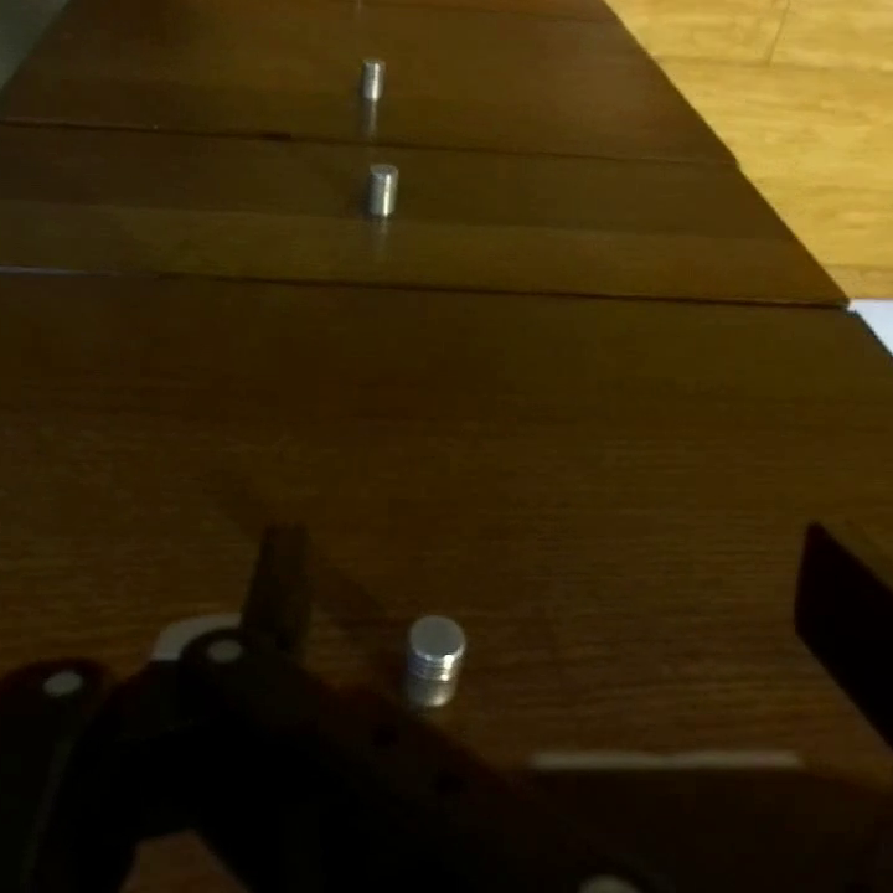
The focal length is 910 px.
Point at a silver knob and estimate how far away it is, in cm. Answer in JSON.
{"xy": [435, 657], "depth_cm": 18.7}
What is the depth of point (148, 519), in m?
0.227
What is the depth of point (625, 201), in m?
0.394
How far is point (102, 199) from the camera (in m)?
0.355
